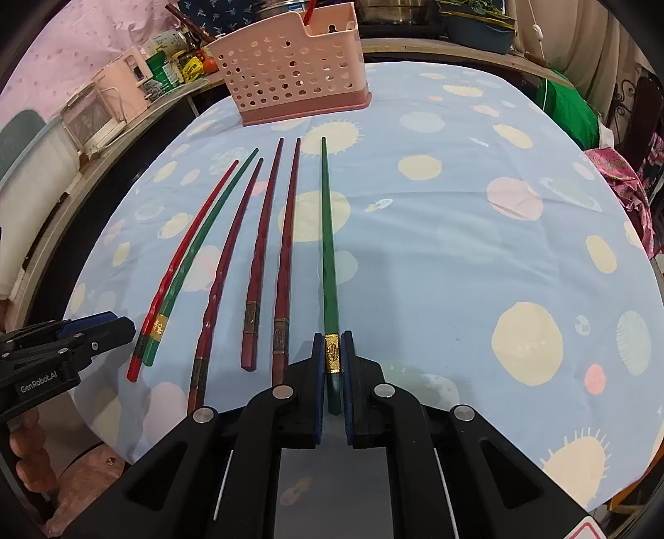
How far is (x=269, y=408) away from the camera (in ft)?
0.211

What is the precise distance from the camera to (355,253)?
154 millimetres

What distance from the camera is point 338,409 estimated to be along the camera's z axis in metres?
0.109

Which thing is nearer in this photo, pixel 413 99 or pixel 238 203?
pixel 238 203

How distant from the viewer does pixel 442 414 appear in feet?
0.218

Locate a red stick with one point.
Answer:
(308, 10)

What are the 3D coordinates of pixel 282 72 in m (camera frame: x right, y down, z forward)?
(-0.061, -0.246, 0.230)

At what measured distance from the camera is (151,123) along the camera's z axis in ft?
1.306

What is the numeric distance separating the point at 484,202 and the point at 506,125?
0.519 feet

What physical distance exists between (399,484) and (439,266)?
118 mm

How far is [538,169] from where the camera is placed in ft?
0.528

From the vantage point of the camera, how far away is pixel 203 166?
268 mm

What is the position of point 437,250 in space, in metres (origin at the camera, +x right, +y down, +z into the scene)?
(0.061, -0.017, 0.143)

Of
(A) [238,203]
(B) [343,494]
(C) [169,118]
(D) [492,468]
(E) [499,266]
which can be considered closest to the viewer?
(D) [492,468]

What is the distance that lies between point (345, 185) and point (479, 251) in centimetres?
10.9

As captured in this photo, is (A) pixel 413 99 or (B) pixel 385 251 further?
(A) pixel 413 99

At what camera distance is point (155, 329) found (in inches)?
6.10

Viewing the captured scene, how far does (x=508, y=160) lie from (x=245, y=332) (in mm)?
247
